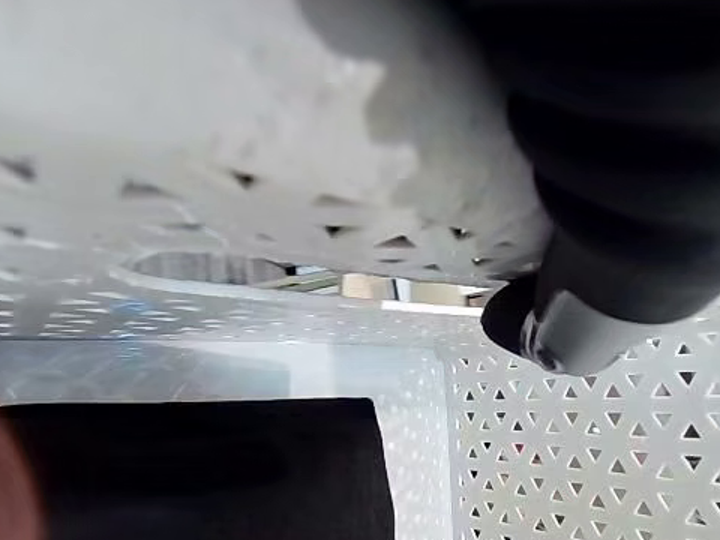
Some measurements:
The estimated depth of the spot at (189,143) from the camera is 5 centimeters.
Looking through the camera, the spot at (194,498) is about 13 centimeters away.
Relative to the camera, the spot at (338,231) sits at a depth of 7 centimeters.
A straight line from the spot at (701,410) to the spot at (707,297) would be 10 centimeters long.
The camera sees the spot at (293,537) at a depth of 14 centimeters.
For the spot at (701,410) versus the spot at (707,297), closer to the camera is the spot at (707,297).
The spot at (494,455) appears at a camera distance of 21 centimeters.
